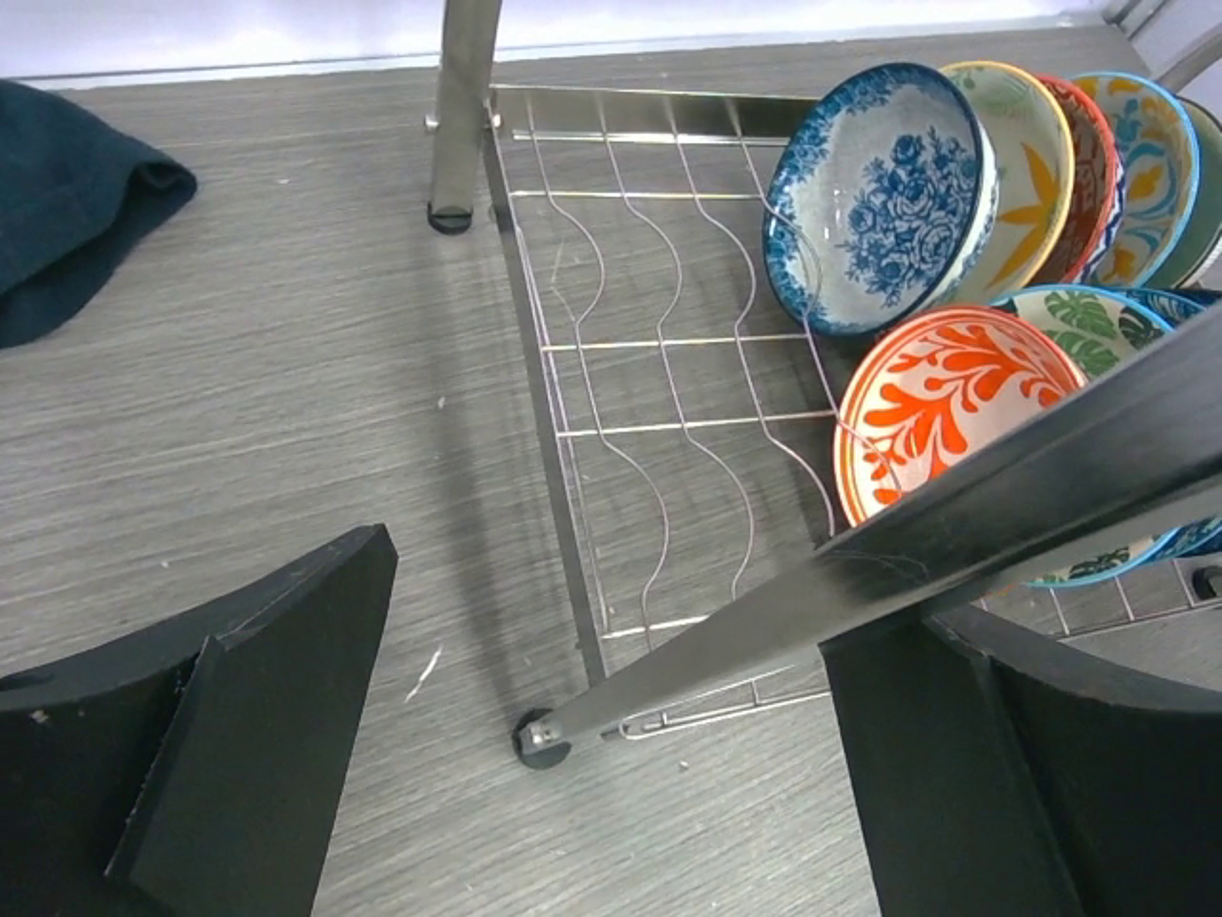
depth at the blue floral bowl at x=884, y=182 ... 14 inches
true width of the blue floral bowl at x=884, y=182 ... 5 inches
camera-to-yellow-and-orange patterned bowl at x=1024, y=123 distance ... 13 inches
